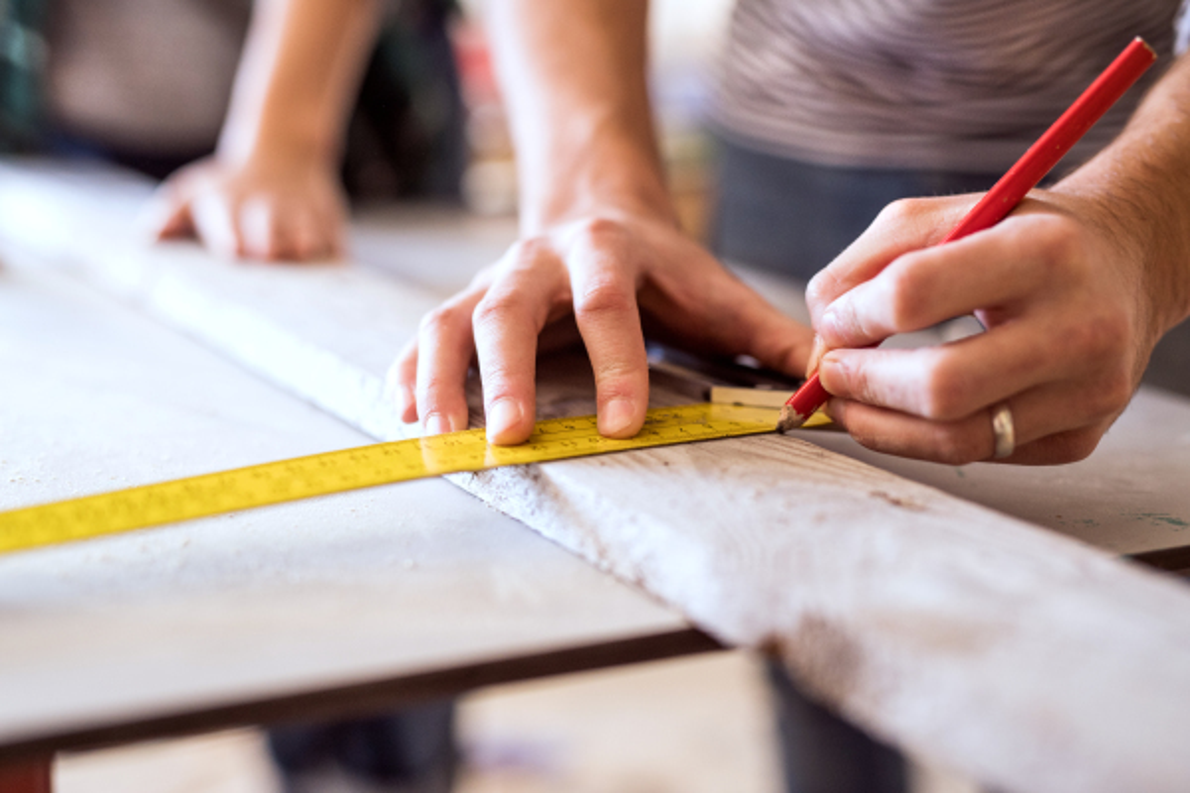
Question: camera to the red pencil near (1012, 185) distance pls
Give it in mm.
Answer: Approximately 395 millimeters

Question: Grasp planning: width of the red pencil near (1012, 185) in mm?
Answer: Approximately 10 millimeters

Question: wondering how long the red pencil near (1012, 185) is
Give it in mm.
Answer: Approximately 165 millimeters

